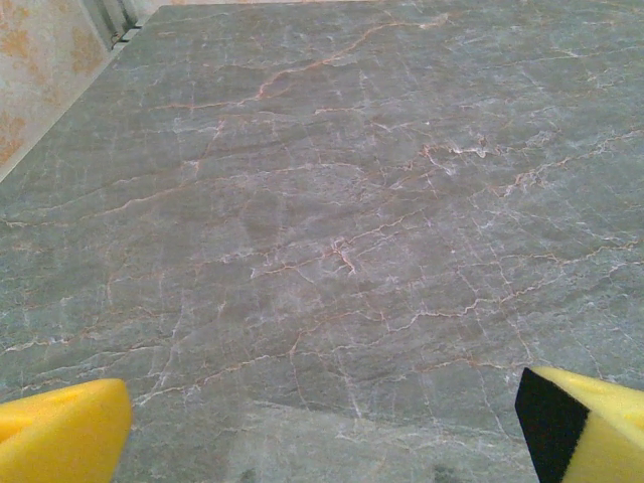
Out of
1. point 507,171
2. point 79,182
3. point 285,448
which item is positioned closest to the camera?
point 285,448

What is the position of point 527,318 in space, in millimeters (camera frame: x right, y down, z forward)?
(90, 32, 168)

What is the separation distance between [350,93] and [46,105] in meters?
0.298

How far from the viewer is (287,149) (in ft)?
0.818

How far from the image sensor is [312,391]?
0.514ft

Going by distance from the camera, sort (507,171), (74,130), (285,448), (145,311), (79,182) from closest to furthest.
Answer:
1. (285,448)
2. (145,311)
3. (507,171)
4. (79,182)
5. (74,130)

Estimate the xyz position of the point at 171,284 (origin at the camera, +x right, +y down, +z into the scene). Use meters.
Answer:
(-0.072, 0.021, 0.194)

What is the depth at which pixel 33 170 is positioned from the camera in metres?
0.259

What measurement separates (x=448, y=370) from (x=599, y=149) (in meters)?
0.167

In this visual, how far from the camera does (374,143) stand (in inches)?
9.68

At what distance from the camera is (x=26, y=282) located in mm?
202

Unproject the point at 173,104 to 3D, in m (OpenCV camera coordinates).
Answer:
(-0.107, -0.103, 0.293)

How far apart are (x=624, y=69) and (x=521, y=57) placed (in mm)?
66

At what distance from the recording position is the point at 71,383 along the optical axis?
16.7cm

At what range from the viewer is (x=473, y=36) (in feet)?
1.040

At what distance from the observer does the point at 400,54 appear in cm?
30.9

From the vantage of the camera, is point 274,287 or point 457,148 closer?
point 274,287

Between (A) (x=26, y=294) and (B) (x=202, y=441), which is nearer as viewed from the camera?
(B) (x=202, y=441)

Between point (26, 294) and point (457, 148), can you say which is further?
point (457, 148)

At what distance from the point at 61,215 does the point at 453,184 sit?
22.6 centimetres

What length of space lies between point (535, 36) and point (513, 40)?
0.059 ft

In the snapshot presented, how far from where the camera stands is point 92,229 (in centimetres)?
22.1

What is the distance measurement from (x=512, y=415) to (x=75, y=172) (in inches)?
10.82
